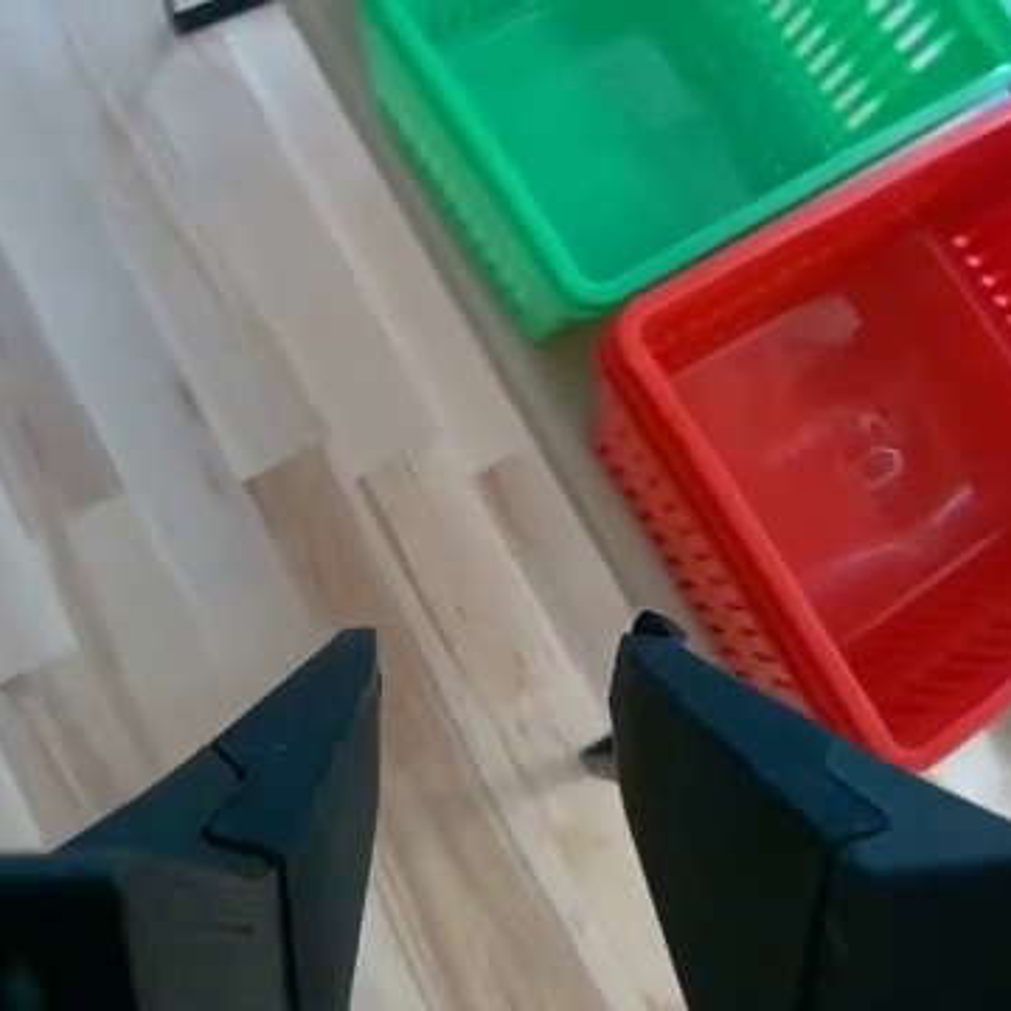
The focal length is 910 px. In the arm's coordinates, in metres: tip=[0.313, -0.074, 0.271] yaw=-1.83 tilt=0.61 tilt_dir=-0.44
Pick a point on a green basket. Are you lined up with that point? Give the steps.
Green basket: pixel (613, 124)
Spot straight below the gripper: (354, 713)
Error right in the picture ≈ 0.070 m
Error up in the picture ≈ 0.180 m
Picture right, in the arm's axes = (cos(yaw), sin(yaw)) = (cos(-1.83), sin(-1.83)) = (-0.256, -0.967)
Picture up, in the arm's axes = (-sin(yaw), cos(yaw)) = (0.967, -0.256)
Move = error right × picture right + error up × picture up = 0.070 × (-0.256, -0.967) + 0.180 × (0.967, -0.256) = (0.156, -0.114) m
Target = tip + move = (0.313, -0.074) + (0.156, -0.114) = (0.469, -0.188) m
Distance to move = √(0.156² + (-0.114)²) = 0.193 m
Lined up (within 0.02 m)? 0.193 ≥ 0.02, so no
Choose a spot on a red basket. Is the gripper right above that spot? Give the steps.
Red basket: pixel (950, 408)
Spot straight below the gripper: (354, 713)
Error right in the picture ≈ 0.165 m
Error up in the picture ≈ 0.084 m
Picture right, in the arm's axes = (cos(yaw), sin(yaw)) = (cos(-1.83), sin(-1.83)) = (-0.256, -0.967)
Picture up, in the arm's axes = (-sin(yaw), cos(yaw)) = (0.967, -0.256)
Move = error right × picture right + error up × picture up = 0.165 × (-0.256, -0.967) + 0.084 × (0.967, -0.256) = (0.039, -0.181) m
Target = tip + move = (0.313, -0.074) + (0.039, -0.181) = (0.352, -0.255) m
Distance to move = √(0.039² + (-0.181)²) = 0.185 m
Lined up (within 0.02 m)? 0.185 ≥ 0.02, so no
